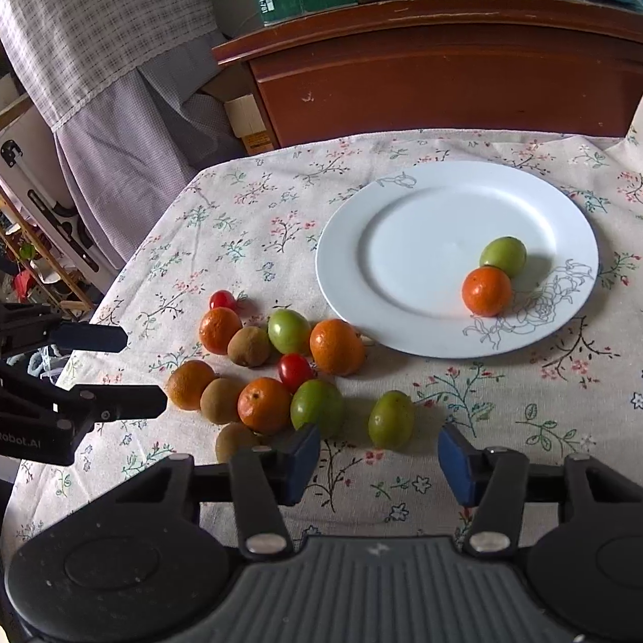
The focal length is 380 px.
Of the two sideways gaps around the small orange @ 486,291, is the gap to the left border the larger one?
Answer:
Yes.
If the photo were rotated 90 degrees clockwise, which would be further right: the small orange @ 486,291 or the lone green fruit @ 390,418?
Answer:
The small orange.
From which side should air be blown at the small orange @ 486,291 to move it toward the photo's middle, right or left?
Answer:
Right.
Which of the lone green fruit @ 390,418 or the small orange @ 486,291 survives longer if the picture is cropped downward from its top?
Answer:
The lone green fruit.
